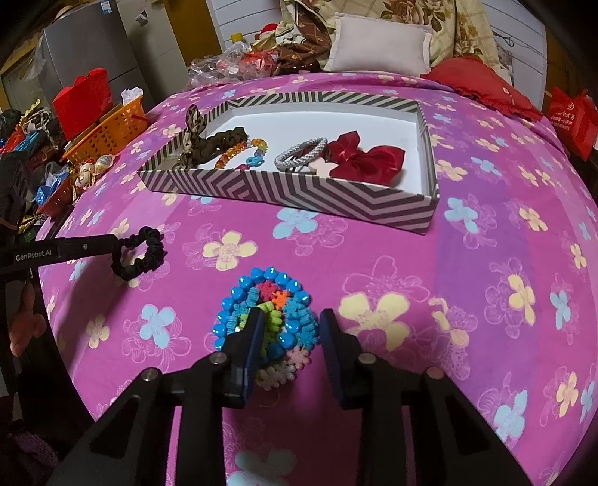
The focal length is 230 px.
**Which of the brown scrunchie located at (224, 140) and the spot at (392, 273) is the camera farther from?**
The brown scrunchie located at (224, 140).

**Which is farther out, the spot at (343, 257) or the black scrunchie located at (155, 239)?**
The black scrunchie located at (155, 239).

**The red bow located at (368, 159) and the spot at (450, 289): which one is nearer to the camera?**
The spot at (450, 289).

